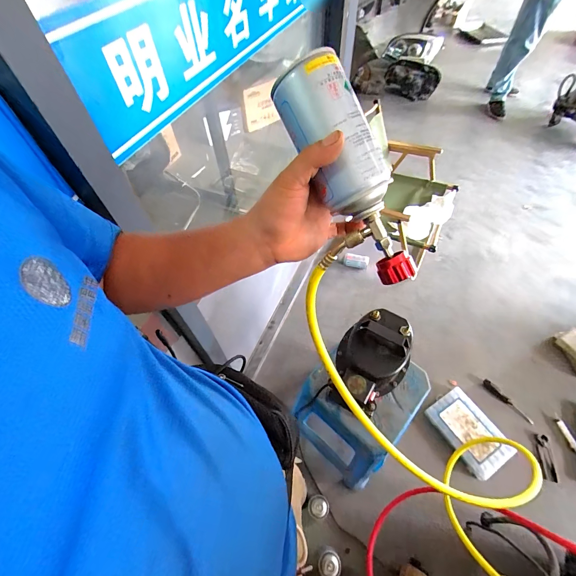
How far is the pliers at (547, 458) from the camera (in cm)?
111.7
